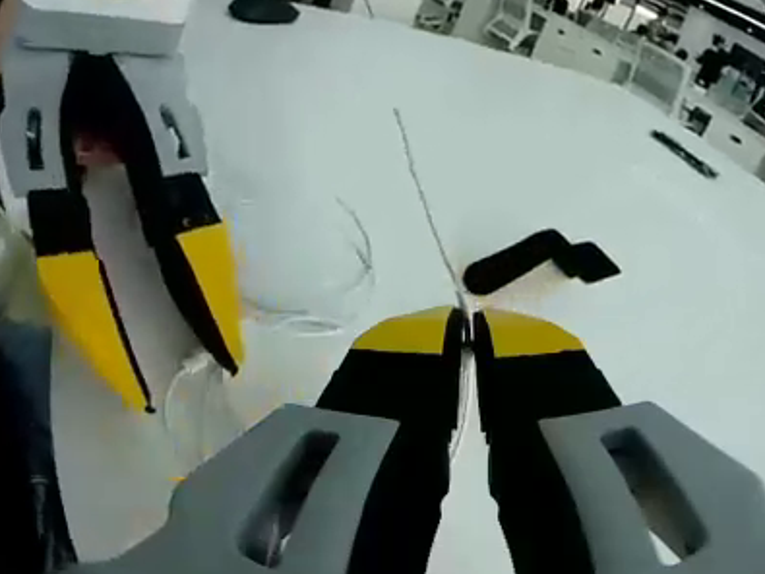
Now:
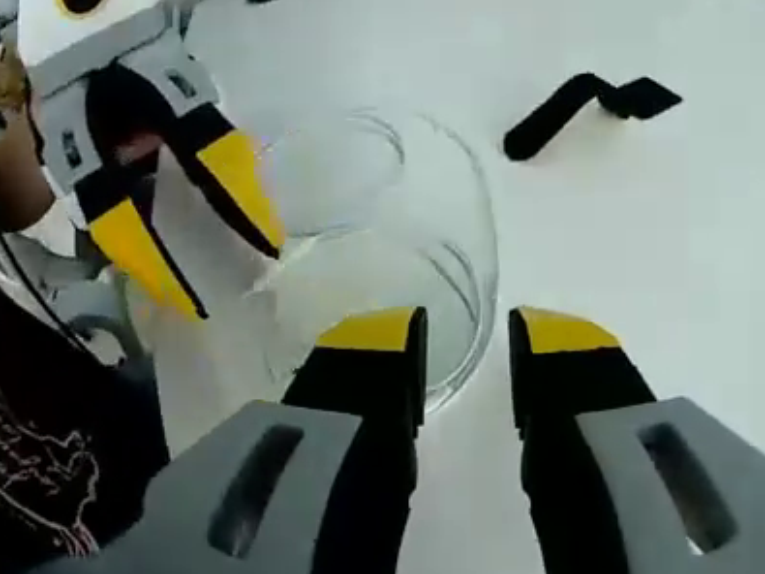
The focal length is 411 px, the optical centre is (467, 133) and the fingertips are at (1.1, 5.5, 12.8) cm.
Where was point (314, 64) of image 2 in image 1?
[285, 116]
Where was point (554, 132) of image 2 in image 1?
[516, 276]
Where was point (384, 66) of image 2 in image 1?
[355, 149]
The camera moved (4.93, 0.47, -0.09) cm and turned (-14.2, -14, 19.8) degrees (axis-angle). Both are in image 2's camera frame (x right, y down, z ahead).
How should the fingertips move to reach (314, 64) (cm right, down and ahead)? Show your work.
In image 1: (285, 116)
Lens distortion: small
Corrected for the turn = (285, 116) rotated by (14.2, 14, -19.8) degrees = (379, 62)
Shift in x = 379 - 314 = 65 px
Pixels from centre = 379 - 467 = -88 px
Depth = (focal length · move right - pixels from centre · move ahead) / shift = (411 · 4.93 - (-88) · (-0.09)) / 65 = (2026.23 - 7.92) / 65 = 2018.31 / 65 = 31.1 cm
Right of the camera ≈ -12.3 cm
Down from the camera ≈ -5.5 cm
Offset = (right, down, depth) - fingertips = (-12.3, -5.5, 31.1) - (1.1, 5.5, 12.8) = (-13.4, -11.0, 18.3) cm
If I closed now, would that point be between the fingertips? no
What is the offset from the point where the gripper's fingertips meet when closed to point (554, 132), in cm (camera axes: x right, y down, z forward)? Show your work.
In image 1: (516, 276)
Lens distortion: small
Corrected for the turn = (516, 276) rotated by (14.2, 14, -19.8) degrees = (647, 134)
Shift in x = 647 - 554 = 93 px
Pixels from centre = 647 - 467 = 180 px
Depth = (focal length · move right - pixels from centre · move ahead) / shift = (411 · 4.93 - 180 · (-0.09)) / 93 = (2026.23 - (-16.2)) / 93 = 2042.43 / 93 = 22.0 cm
Right of the camera ≈ 4.8 cm
Down from the camera ≈ 0.0 cm
Offset = (right, down, depth) - fingertips = (4.8, 0.0, 22.0) - (1.1, 5.5, 12.8) = (3.7, -5.5, 9.2) cm
If I closed now, would that point be between the fingertips? no
